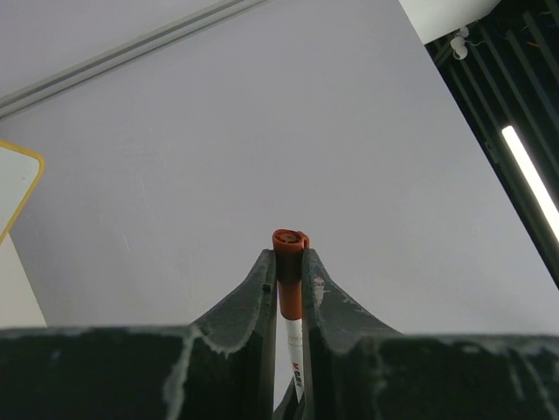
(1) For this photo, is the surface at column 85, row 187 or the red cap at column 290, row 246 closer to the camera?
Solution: the red cap at column 290, row 246
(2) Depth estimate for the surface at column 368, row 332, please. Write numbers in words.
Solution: seven centimetres
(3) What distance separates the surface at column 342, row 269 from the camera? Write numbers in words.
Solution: seventy-six centimetres
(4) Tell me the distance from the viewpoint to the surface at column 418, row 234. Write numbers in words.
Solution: seventy-seven centimetres
